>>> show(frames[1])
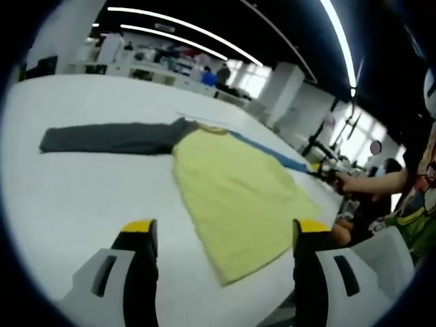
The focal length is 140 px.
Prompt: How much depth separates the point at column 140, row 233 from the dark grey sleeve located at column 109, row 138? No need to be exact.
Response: 0.14 meters

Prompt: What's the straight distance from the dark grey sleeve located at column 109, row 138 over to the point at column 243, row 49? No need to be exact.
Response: 5.83 meters

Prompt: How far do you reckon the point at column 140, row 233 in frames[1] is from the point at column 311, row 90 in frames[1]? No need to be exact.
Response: 5.44 meters

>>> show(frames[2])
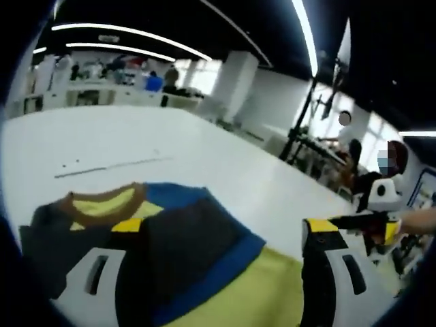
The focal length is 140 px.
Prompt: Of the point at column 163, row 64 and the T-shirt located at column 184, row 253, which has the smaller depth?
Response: The T-shirt located at column 184, row 253

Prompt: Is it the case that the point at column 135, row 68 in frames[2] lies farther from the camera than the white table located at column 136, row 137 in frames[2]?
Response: Yes

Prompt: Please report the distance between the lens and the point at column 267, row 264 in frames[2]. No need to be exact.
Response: 0.14 meters

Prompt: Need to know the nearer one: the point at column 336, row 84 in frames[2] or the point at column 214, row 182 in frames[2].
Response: The point at column 214, row 182 in frames[2]

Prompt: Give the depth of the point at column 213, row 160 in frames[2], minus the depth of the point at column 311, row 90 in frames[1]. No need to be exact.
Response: -3.48 meters

